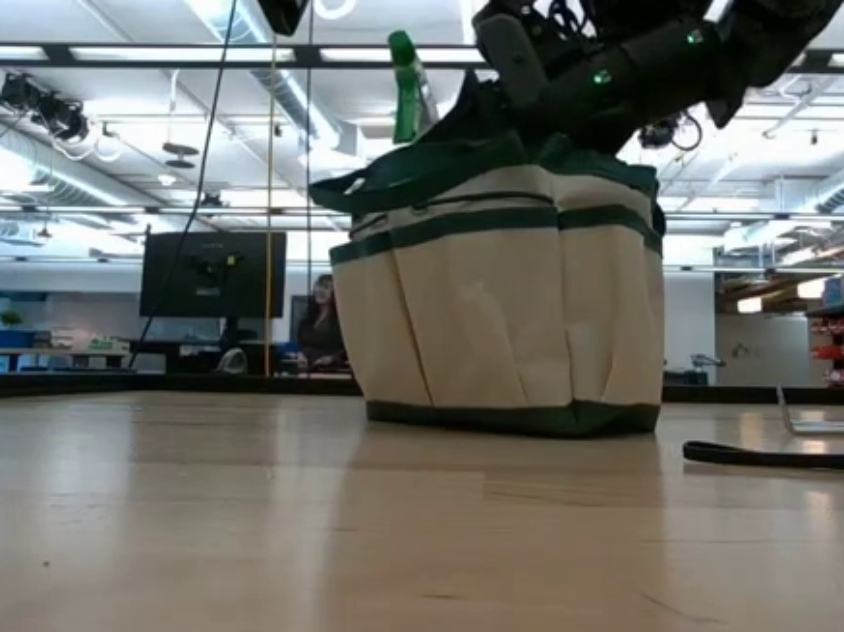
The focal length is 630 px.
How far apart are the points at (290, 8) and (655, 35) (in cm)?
27.3
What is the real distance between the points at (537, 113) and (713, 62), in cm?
13.6
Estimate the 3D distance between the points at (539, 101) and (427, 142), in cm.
8.9
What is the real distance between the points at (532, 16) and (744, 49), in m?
0.13
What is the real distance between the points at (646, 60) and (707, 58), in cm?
3.7
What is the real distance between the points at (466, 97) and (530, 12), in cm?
6.2
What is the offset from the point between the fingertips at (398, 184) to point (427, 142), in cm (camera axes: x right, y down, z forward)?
2.1, -1.9, -3.4
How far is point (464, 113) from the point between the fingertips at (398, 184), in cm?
6.8
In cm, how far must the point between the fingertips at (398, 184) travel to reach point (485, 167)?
6.9
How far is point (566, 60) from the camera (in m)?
0.39
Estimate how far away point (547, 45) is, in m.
0.38
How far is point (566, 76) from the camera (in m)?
0.37
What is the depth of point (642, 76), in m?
0.37
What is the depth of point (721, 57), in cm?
37.2
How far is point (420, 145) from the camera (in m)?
0.37
